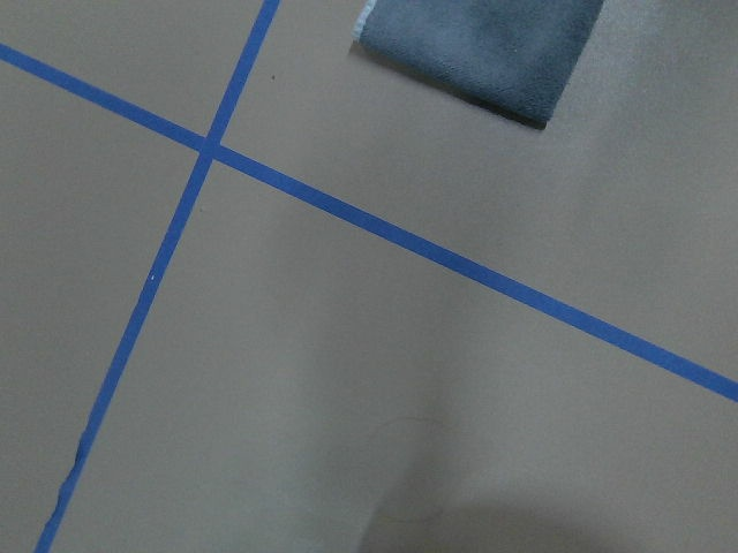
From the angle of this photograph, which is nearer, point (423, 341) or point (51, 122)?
point (423, 341)

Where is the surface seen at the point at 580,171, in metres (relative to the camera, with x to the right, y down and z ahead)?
(0.120, -0.059, 0.305)

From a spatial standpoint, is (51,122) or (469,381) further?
(51,122)

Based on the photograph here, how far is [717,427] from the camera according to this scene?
29.9 cm

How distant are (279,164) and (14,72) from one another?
0.200 m

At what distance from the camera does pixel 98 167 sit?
35.4 cm

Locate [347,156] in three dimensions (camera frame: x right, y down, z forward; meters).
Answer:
(-0.014, -0.073, 0.326)

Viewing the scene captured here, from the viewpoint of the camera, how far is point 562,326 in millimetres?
311

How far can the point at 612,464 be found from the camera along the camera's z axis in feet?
1.014

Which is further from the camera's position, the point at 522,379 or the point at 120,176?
the point at 120,176

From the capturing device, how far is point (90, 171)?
13.96 inches

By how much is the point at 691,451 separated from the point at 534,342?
106 millimetres

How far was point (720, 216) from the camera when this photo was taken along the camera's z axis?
0.294 metres

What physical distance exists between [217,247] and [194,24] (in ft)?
0.466

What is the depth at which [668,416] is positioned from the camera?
30.3 centimetres

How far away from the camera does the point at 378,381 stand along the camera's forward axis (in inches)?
12.97

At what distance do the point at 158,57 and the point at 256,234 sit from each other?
132mm

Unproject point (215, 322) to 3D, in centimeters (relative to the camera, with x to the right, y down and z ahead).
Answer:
(-10.1, 3.1, 34.5)

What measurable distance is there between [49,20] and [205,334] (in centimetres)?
23.6

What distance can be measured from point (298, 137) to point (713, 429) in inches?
11.64

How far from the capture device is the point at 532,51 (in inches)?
11.63
